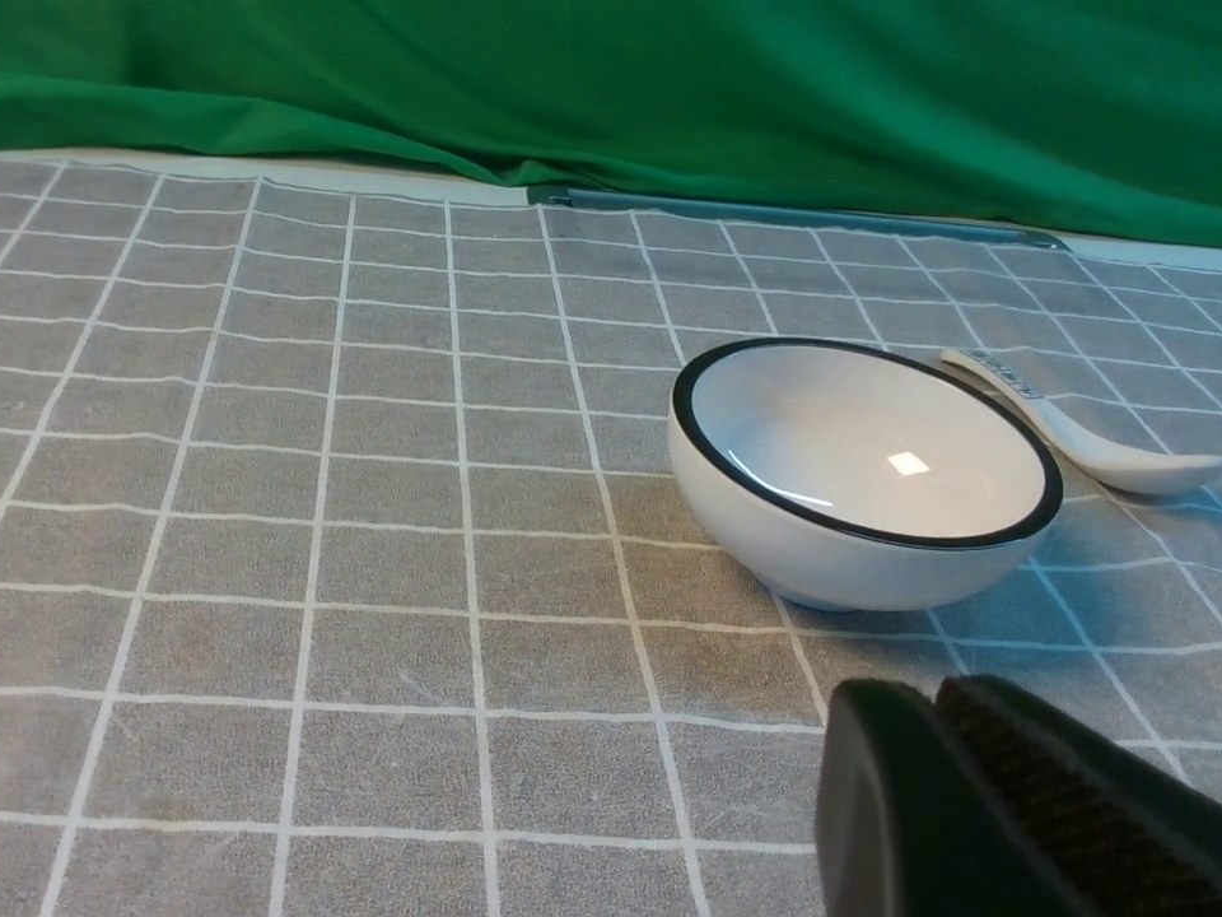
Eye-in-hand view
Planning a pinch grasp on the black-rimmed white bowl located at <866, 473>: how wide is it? About 11.0 centimetres
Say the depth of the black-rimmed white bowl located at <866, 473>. About 37.5 centimetres
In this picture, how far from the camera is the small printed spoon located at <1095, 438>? About 44.9 centimetres
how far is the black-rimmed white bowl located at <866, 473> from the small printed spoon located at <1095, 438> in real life About 13.7 centimetres
